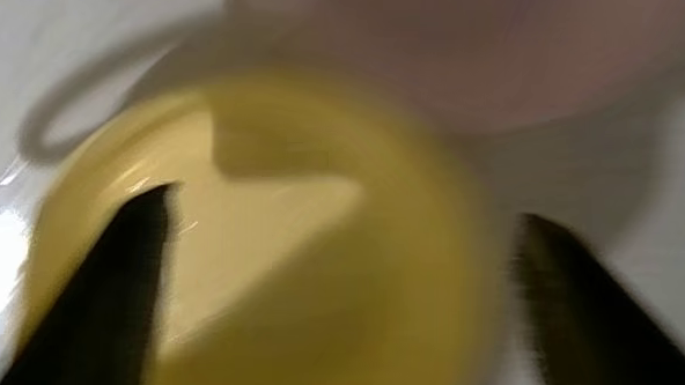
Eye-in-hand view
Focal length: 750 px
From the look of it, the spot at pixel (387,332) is 22.3cm from the camera.
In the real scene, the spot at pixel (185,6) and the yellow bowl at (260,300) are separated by 8.8cm, point to point.
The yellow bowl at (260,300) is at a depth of 23.1cm.
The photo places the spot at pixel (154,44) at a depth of 21.0cm.
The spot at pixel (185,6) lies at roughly 20.9cm from the camera.
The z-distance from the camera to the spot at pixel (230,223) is 22.5cm.
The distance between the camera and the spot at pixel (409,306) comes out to 21.9cm.
